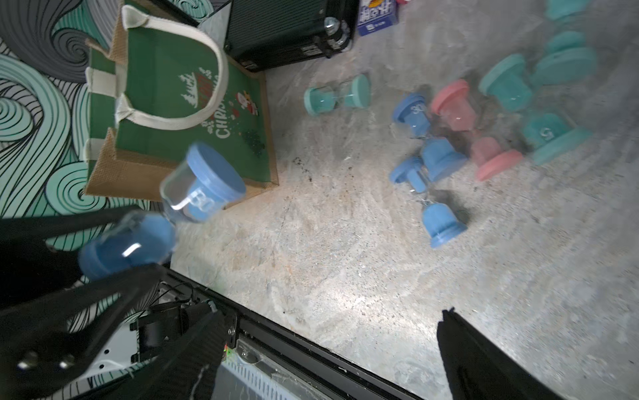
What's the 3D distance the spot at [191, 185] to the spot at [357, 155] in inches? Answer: 10.2 in.
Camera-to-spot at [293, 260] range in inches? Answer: 16.1 in.
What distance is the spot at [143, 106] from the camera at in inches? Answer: 11.0 in.
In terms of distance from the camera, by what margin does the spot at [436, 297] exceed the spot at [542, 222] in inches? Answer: 1.8 in.
